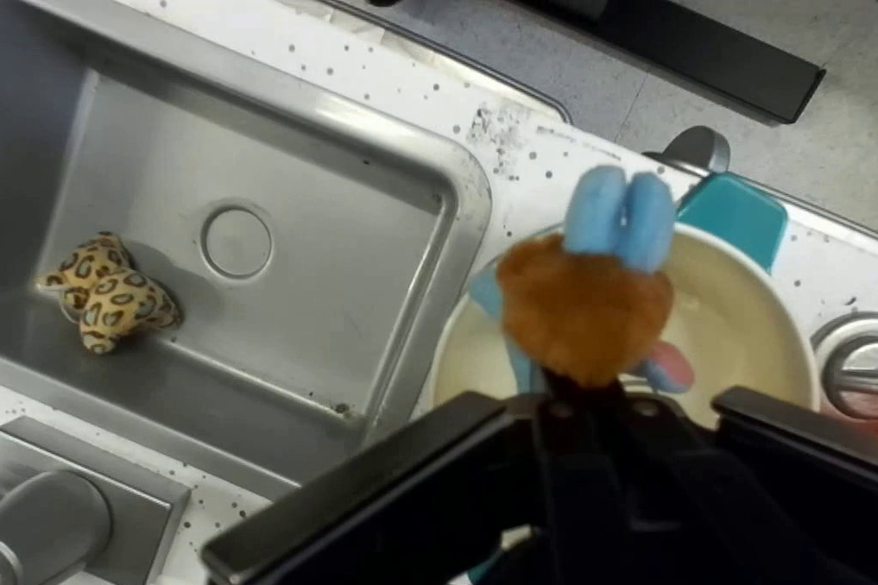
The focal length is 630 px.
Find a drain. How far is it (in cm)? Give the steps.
Position in the image: (236, 244)
Edges: (208, 219), (264, 266)
Apparent span = √((264 − 208)² + (266 − 219)²) = 73 px
Actual span ≈ 4.1 cm
Depth = focal length × actual span ÷ apparent span = 630 × 4.1 ÷ 73 = 35.4 cm
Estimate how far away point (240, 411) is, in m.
0.342
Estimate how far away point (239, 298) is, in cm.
36.1
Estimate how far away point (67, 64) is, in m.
0.330
